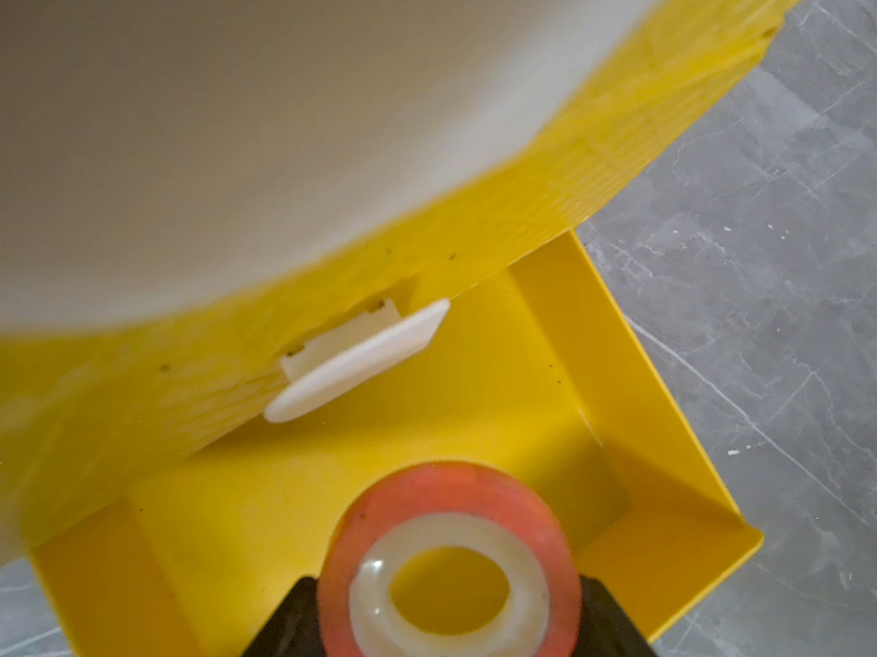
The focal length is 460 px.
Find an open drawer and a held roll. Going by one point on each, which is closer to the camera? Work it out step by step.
Open drawer: pixel (562, 364), depth ≈ 21.7 cm
Held roll: pixel (448, 497), depth ≈ 8.8 cm
Comparison: 8.8 < 21.7
Closer: held roll
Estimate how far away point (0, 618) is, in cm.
16.5
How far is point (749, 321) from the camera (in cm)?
24.8
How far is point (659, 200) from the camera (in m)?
0.252
